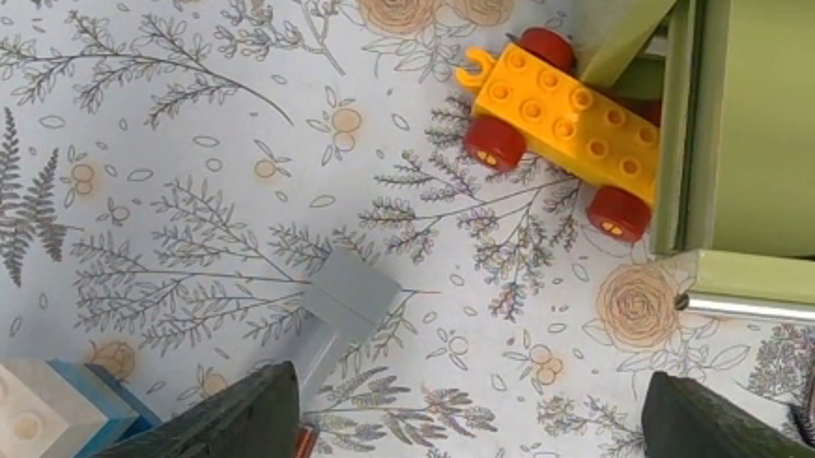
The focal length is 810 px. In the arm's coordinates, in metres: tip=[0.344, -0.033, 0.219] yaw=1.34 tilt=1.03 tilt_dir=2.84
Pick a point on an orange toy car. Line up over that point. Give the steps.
Orange toy car: at (543, 116)
Spot straight below the gripper: (416, 410)
Offset right in the image ~ 0.052 m
Offset up in the image ~ 0.125 m
Image right, in the arm's axes = (cos(yaw), sin(yaw)) = (cos(1.34), sin(1.34)) = (0.229, 0.973)
Image up, in the arm's axes = (-sin(yaw), cos(yaw)) = (-0.973, 0.229)
Move = offset right * image right + offset up * image up = 0.052 * (0.229, 0.973) + 0.125 * (-0.973, 0.229) = (-0.110, 0.079) m
New position = tip + move = (0.344, -0.033) + (-0.110, 0.079) = (0.234, 0.046) m
Distance to move = sqrt((-0.110)**2 + 0.079**2) = 0.135 m
Lined up before the move (within 0.02 m)? 0.135 >= 0.02, so no
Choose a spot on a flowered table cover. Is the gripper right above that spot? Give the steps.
Flowered table cover: at (135, 107)
Spot straight below the gripper: (416, 410)
Offset right in the image ~ -0.126 m
Offset up in the image ~ 0.133 m
Image right, in the arm's axes = (cos(yaw), sin(yaw)) = (cos(1.34), sin(1.34)) = (0.229, 0.973)
Image up, in the arm's axes = (-sin(yaw), cos(yaw)) = (-0.973, 0.229)
Move = offset right * image right + offset up * image up = -0.126 * (0.229, 0.973) + 0.133 * (-0.973, 0.229) = (-0.158, -0.092) m
New position = tip + move = (0.344, -0.033) + (-0.158, -0.092) = (0.186, -0.125) m
Distance to move = sqrt((-0.158)**2 + (-0.092)**2) = 0.183 m
Lined up (within 0.02 m)? 0.183 >= 0.02, so no
